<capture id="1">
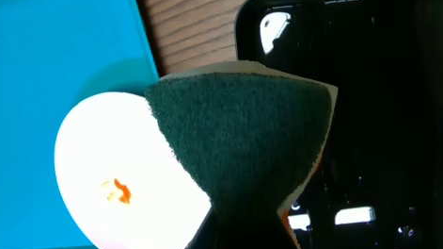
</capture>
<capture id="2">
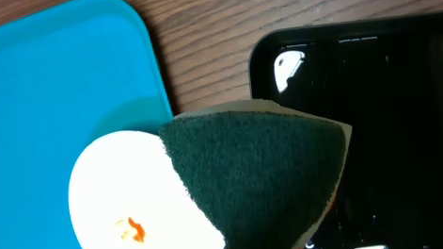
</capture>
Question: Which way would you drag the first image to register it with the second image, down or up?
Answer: Down.

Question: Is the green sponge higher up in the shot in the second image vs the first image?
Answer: No.

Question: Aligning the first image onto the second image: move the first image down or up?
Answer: Down.

